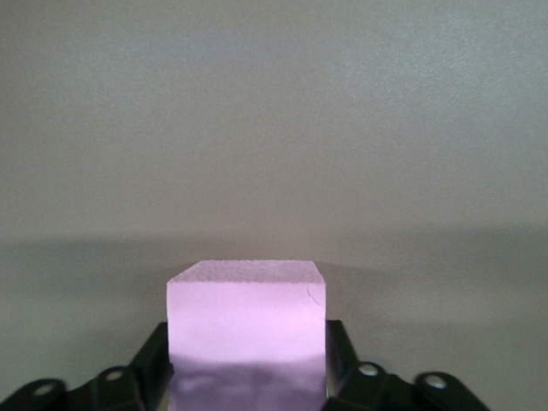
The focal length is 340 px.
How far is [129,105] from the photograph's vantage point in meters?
0.167

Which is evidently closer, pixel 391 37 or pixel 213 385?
pixel 213 385

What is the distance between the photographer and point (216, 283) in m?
0.125

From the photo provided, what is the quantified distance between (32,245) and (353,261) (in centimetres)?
17.0

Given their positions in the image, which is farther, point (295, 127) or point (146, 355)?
point (295, 127)

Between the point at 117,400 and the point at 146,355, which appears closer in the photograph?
the point at 117,400

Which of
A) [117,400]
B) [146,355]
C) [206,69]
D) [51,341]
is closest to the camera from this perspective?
[117,400]

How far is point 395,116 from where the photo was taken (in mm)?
165

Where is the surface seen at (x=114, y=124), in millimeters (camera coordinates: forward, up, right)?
(169, 40, -80)

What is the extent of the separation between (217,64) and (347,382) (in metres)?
0.143

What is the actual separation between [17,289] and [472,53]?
264 mm

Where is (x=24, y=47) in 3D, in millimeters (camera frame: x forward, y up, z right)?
(168, 79, -124)

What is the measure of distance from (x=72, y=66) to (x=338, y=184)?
5.69 inches

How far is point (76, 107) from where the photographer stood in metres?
0.169

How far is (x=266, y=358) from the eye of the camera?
124 millimetres

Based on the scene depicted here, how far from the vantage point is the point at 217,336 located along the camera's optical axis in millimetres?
125

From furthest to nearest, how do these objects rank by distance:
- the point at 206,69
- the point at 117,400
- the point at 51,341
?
1. the point at 51,341
2. the point at 206,69
3. the point at 117,400

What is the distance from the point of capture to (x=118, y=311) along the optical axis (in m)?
0.182

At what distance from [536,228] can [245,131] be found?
15.2cm

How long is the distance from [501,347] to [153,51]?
0.762 ft

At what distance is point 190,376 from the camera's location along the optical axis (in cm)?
12.5

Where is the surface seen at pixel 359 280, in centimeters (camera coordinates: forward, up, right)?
(17.5, -3.9, 4.4)

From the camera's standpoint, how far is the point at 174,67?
16.2cm
